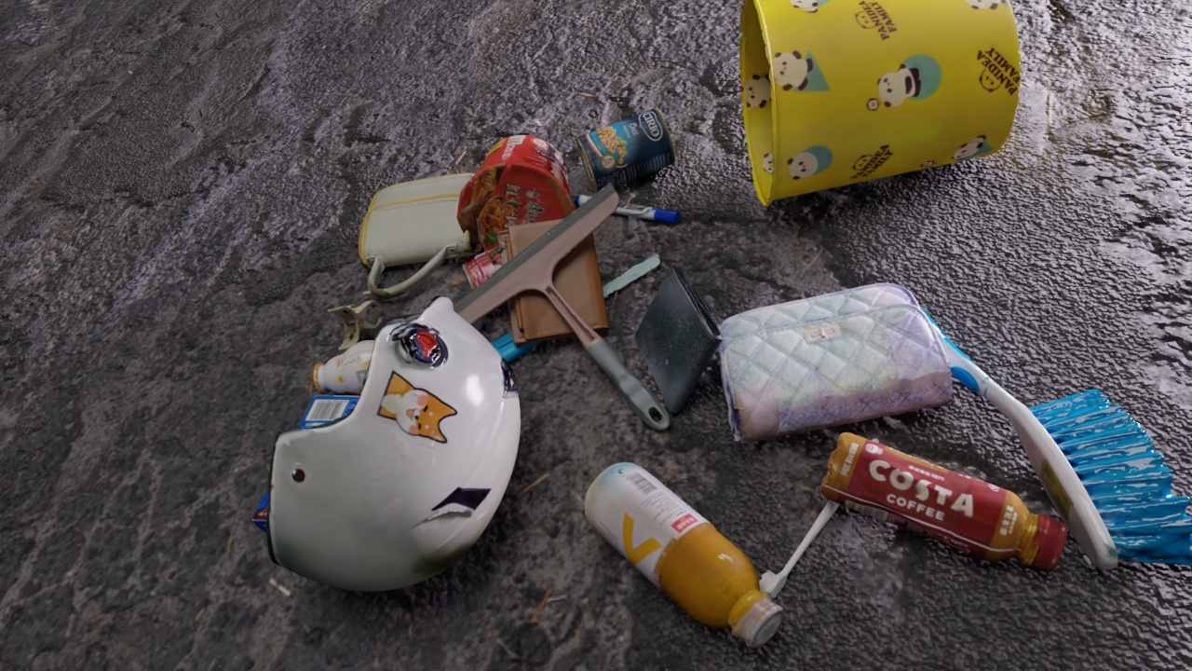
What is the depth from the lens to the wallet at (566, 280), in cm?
93.0
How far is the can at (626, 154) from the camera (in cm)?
108.8
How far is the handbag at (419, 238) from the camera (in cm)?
108.1
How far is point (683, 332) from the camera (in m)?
0.837
